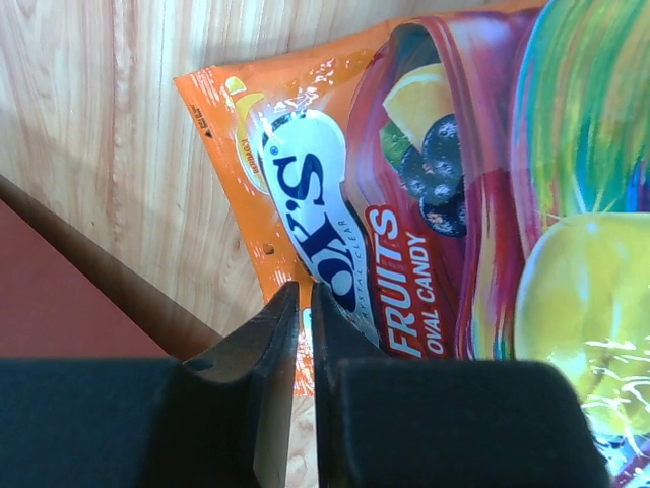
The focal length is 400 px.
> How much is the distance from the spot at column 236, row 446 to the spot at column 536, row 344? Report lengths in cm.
Just about 7 centimetres.
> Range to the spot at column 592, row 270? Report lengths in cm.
8 centimetres, roughly.
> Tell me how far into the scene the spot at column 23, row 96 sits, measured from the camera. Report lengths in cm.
Its depth is about 19 centimetres.
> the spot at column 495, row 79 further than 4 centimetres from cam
yes
